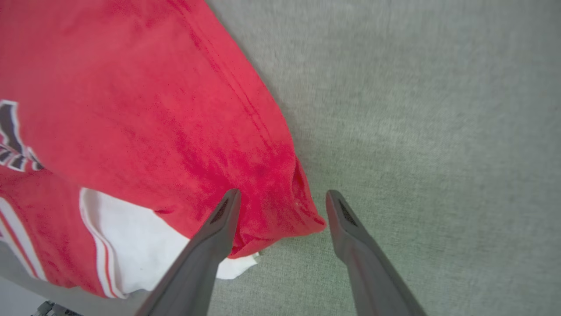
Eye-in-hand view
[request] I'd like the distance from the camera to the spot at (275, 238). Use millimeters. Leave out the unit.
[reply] 128
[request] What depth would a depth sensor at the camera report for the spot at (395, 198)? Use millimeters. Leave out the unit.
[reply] 125
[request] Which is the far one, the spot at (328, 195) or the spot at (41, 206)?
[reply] spot at (41, 206)
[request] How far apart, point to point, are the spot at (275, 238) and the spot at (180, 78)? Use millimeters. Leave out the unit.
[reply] 117
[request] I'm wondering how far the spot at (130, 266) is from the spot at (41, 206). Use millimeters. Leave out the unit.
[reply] 91
